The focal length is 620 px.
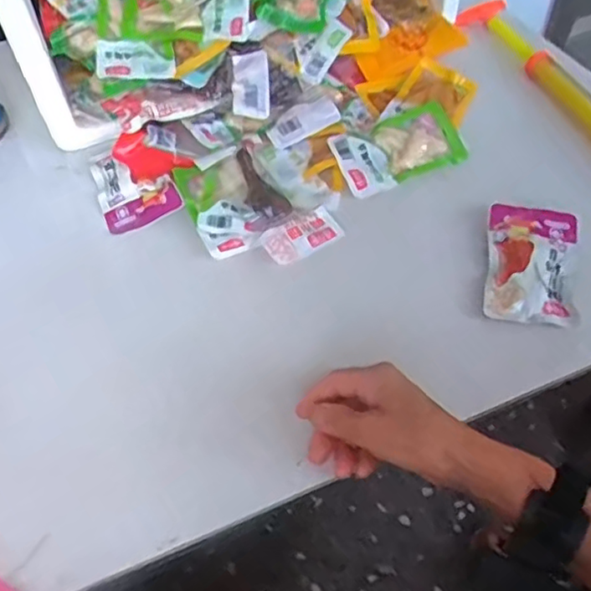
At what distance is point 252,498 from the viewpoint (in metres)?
0.452

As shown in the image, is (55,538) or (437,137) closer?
(55,538)

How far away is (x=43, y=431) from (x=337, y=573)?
51.7cm

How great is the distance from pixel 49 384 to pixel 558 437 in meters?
0.745

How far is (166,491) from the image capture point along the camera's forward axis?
467 mm

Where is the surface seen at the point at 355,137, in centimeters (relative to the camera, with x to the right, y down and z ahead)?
(6.5, -17.1, 67.0)

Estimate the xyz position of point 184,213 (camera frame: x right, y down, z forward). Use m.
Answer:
(-0.113, -0.084, 0.630)

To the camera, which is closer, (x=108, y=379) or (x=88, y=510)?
(x=88, y=510)

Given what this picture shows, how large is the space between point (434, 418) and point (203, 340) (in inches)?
8.93

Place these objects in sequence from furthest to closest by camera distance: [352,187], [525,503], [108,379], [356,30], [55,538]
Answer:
[356,30]
[352,187]
[108,379]
[55,538]
[525,503]

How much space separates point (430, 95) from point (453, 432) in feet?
1.481

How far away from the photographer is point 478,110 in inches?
33.75

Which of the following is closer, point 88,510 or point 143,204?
point 88,510

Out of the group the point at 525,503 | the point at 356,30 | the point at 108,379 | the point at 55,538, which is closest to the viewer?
the point at 525,503

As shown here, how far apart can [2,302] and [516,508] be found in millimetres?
479

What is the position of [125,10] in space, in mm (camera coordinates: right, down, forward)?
(-188, -315, 684)

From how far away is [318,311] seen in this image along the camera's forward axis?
58.1cm

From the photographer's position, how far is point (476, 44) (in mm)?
840

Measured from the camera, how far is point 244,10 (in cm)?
67.1

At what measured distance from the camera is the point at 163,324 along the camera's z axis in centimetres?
56.6

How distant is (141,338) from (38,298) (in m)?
0.116

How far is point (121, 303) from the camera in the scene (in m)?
0.585

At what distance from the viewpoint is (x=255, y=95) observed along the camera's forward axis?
680 millimetres
